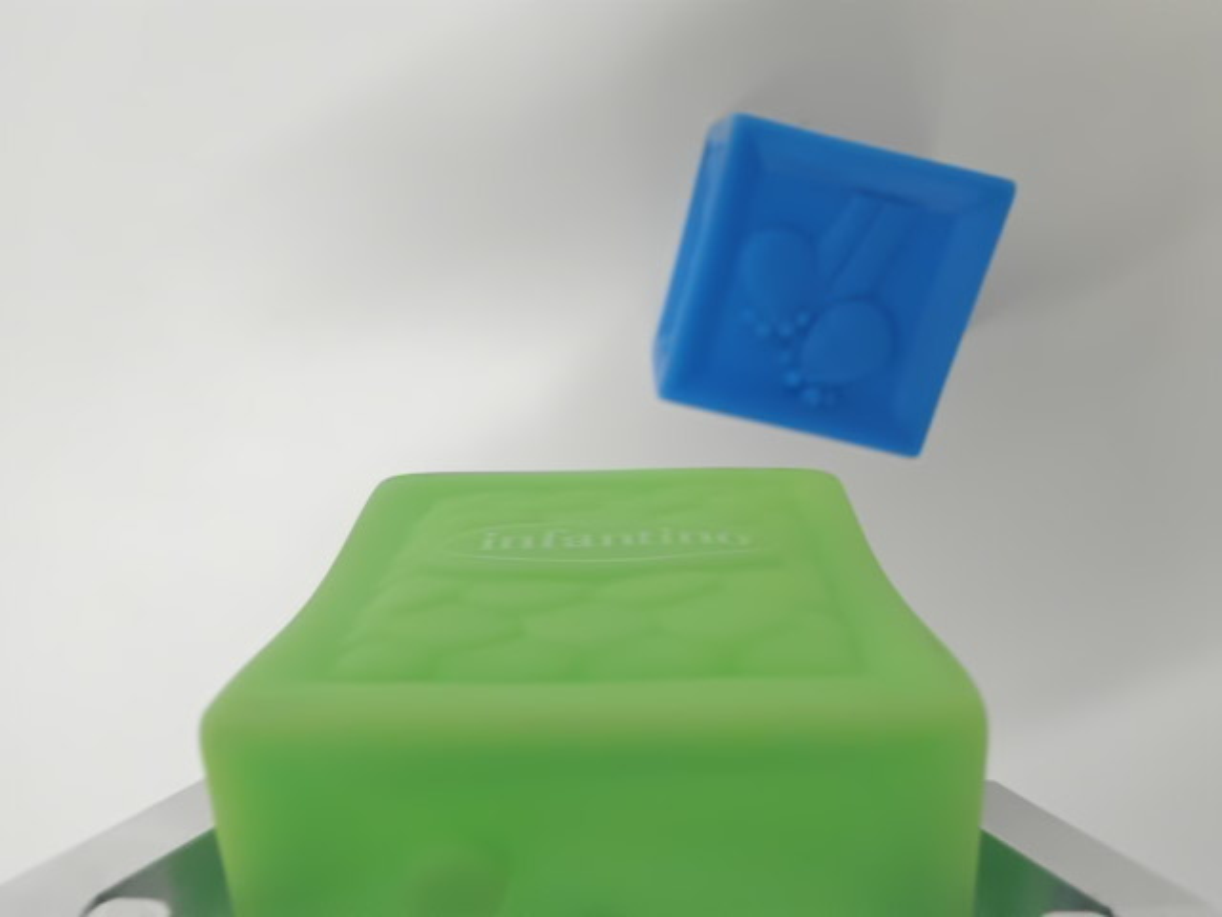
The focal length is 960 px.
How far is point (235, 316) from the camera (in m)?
0.24
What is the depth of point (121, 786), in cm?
27.7
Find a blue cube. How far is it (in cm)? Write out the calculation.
Pixel: (833, 262)
Opposite edges: (795, 426), (864, 146)
Size in pixels = √((864 - 795)² + (426 - 146)²) = 288 px
Physical size ≈ 5.4 cm
Depth = focal length × physical size / size in pixels = 960 × 5.4 / 288 = 18.0 cm
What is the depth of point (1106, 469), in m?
0.25
